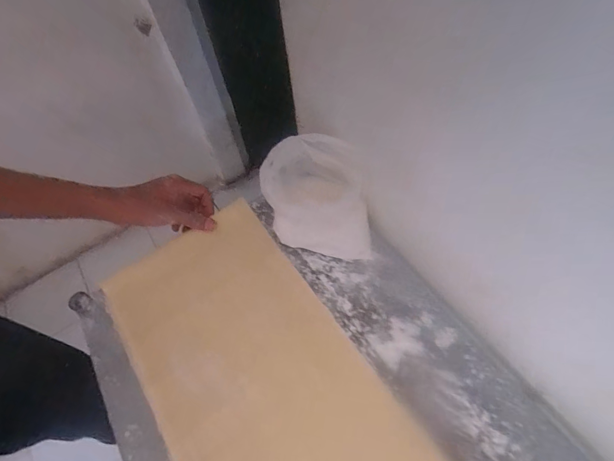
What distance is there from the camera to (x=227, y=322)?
433 millimetres

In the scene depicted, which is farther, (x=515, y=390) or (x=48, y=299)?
(x=48, y=299)

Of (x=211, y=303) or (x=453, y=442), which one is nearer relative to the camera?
(x=453, y=442)

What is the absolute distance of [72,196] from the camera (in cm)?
41.4

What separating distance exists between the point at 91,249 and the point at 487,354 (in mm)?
1405

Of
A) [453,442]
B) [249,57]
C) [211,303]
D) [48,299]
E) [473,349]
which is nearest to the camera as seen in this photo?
[453,442]

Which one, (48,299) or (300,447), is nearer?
(300,447)

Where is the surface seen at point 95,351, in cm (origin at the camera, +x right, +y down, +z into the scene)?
(-25.8, 14.7, 42.1)

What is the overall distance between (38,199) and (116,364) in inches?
8.44

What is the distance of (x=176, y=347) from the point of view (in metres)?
0.420

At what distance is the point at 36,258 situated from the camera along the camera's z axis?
4.272 ft

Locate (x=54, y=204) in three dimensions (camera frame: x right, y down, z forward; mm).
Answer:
(-301, -30, 412)

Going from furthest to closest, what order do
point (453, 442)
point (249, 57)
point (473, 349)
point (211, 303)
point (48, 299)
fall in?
point (48, 299), point (249, 57), point (211, 303), point (473, 349), point (453, 442)

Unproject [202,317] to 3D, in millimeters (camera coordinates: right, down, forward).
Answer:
(-133, 110, 438)

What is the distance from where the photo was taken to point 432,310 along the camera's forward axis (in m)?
0.421

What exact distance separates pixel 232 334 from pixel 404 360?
0.206m

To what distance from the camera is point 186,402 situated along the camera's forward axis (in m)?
0.386

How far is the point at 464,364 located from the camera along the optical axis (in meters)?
0.388

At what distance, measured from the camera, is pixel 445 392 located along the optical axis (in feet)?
1.231

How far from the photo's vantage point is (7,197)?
39.1 cm

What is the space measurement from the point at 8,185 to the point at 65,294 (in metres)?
1.092

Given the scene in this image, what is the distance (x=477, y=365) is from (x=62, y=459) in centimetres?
84.2

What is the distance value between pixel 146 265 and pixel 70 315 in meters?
1.051
